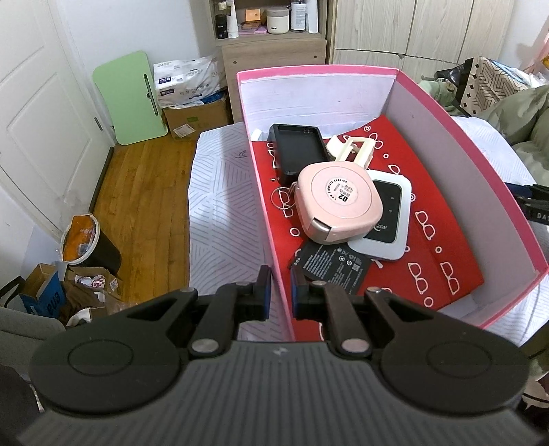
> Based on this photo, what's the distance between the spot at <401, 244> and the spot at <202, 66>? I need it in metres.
about 1.208 m
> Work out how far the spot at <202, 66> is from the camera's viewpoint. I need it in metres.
about 1.051 m
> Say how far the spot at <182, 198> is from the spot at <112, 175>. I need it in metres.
about 0.572 m
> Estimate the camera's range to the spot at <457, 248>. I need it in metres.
about 0.202 m
